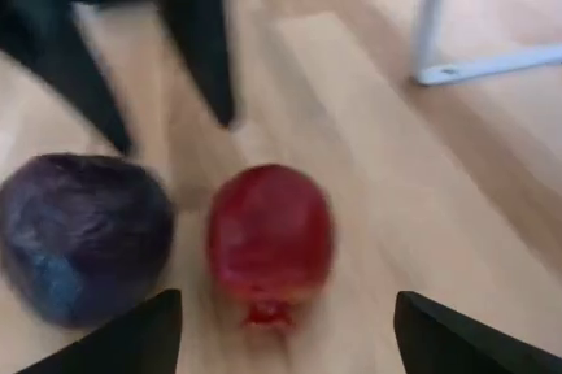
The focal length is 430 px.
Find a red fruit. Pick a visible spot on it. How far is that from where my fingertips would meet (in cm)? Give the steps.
Where the fingertips would meet: at (291, 308), depth ≈ 10.9 cm
Red fruit: at (270, 220), depth ≈ 12.6 cm
Forward = object depth - fingertip depth = 12.6 - 10.9 = 1.7 cm
Right of the fingertips ≈ -0.4 cm
Down from the fingertips ≈ -2.3 cm
Straight-line distance = sqrt(forward^2 + right^2 + down^2) = sqrt(1.7^2 + (-0.4)^2 + (-2.3)^2) = 2.9 cm
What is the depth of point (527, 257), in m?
0.153
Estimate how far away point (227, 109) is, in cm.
13.7
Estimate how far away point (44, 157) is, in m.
0.133
